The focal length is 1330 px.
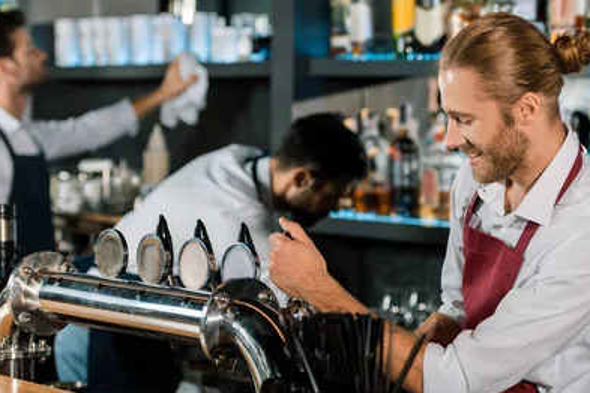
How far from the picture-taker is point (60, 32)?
4704 millimetres

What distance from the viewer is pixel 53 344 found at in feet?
11.9

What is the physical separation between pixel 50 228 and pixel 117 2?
3.56 feet

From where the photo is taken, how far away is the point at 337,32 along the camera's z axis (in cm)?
384

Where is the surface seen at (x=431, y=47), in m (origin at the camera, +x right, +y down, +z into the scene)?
(0.38, -0.41, 3.66)

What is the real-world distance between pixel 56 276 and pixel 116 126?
2.51m

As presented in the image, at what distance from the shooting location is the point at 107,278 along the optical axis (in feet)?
6.44

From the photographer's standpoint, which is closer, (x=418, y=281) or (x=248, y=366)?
(x=248, y=366)

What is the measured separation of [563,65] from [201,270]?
69 cm

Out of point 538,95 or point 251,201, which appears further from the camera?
point 251,201

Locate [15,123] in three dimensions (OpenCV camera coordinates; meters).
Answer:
(-0.87, -0.23, 4.13)

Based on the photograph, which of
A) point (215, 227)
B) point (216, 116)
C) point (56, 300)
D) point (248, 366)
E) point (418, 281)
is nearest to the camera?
point (248, 366)

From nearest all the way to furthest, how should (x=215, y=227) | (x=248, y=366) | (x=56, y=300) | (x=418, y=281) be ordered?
(x=248, y=366)
(x=56, y=300)
(x=215, y=227)
(x=418, y=281)

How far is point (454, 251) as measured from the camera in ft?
7.78

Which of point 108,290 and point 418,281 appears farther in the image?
point 418,281

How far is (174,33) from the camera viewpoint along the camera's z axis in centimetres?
444

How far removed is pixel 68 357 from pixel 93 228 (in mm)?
1046

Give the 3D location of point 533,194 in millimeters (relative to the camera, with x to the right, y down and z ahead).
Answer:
(371, -3, 2069)

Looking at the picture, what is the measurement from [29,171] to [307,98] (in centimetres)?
93

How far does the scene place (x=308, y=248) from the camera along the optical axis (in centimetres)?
206

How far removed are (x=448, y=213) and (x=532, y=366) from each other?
1670 mm

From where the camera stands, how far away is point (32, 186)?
162 inches

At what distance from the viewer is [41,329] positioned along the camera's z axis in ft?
6.99
